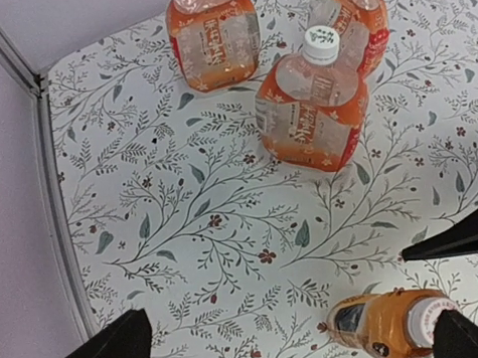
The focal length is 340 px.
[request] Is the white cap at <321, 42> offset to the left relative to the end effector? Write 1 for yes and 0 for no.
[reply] 0
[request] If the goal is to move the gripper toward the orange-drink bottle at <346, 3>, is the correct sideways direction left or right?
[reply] right
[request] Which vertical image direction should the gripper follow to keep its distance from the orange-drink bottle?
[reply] down
